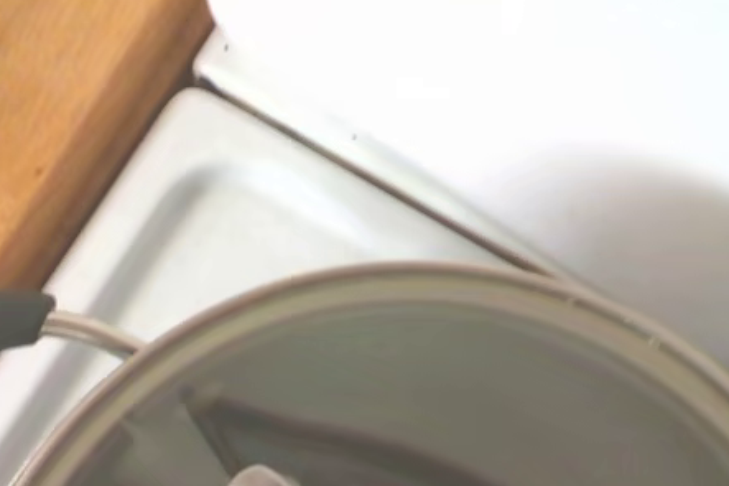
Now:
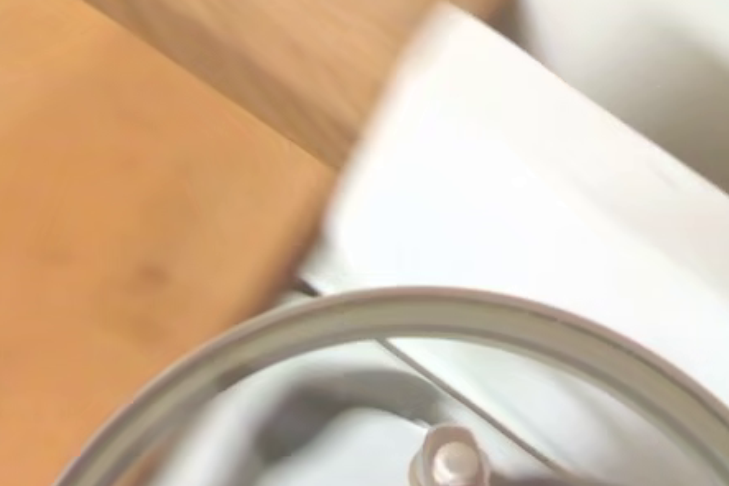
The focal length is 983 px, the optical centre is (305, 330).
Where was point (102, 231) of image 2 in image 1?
out of view
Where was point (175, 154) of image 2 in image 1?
out of view
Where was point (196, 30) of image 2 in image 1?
out of view
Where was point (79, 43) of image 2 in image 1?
out of view
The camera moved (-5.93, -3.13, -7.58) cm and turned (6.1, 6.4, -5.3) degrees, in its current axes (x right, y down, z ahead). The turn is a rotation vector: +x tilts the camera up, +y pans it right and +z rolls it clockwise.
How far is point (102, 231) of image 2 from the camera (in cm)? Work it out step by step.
Same point in image 1: out of view, so can't triangulate
Depth by eye ~ 33.9 cm
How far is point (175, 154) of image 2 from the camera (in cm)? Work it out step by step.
Same point in image 1: out of view, so can't triangulate
Depth by eye ~ 35.2 cm
